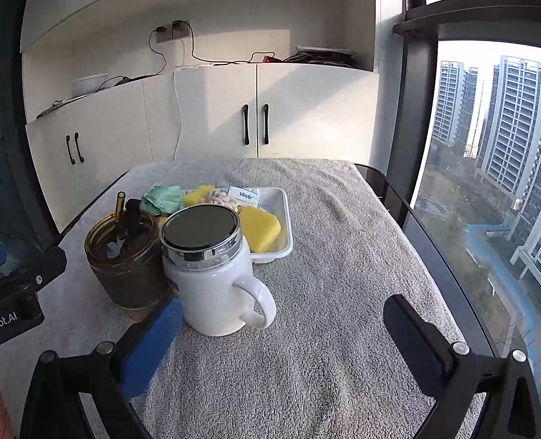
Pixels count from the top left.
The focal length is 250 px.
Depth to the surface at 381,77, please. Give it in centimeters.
Maybe 62.4 centimeters.
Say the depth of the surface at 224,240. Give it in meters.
I'd estimate 0.193 meters.
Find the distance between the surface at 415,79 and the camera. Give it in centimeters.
55.1 centimeters, roughly.
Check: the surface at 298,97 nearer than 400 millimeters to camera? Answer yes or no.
no
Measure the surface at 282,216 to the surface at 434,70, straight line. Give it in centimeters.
Roughly 66.7 centimeters in a straight line.
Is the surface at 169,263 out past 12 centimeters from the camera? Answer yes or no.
yes
